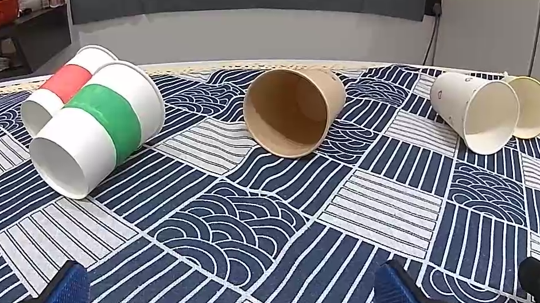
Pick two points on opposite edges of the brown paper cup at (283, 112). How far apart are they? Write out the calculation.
True size ≈ 7.5 cm
Edges: (243, 112), (337, 114)
Size in the image = √((337 − 243)² + (114 − 112)²) = 94 px
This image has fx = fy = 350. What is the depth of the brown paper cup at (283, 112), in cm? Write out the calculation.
Depth = focal length × true size ÷ size in the image = 350 × 7.5 ÷ 94 = 27.9 cm
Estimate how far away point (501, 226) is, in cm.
19.5
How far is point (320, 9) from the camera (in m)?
1.00
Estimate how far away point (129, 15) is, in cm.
97.7
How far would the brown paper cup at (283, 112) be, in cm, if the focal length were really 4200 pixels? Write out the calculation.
Depth = focal length × true size ÷ size in the image = 4200 × 7.5 ÷ 94 = 335.1 cm
